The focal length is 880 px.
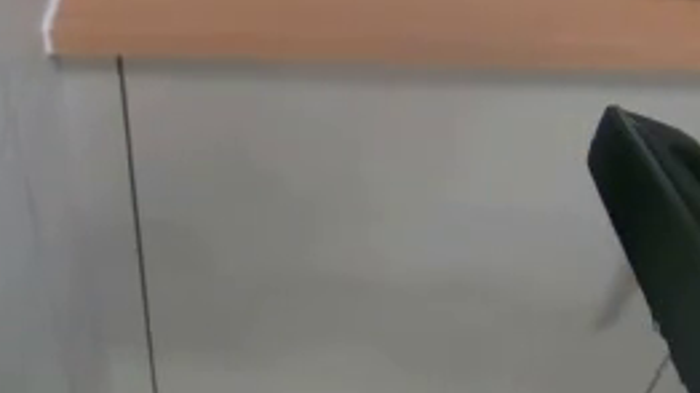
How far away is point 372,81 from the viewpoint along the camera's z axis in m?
0.425

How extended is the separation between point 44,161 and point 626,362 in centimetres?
38.6

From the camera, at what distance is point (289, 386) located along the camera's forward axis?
596 mm

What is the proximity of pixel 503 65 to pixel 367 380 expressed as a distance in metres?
0.256

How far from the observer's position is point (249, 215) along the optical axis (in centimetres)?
48.0

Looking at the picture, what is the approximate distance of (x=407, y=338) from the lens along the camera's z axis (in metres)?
0.561

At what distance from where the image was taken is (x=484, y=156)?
0.461 m

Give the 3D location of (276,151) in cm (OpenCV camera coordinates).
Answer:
(-3.9, -2.3, 44.9)

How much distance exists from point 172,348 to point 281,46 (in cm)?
25.6

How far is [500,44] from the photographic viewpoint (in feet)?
1.328

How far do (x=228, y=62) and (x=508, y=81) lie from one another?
0.439 ft

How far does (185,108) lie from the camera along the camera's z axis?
429mm

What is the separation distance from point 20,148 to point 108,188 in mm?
98

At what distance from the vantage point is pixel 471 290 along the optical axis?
53.3cm

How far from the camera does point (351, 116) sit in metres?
0.438

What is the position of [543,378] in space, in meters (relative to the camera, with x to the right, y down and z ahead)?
(0.123, 0.118, 0.596)

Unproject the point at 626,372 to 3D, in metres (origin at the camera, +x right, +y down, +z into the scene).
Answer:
(0.175, 0.114, 0.597)
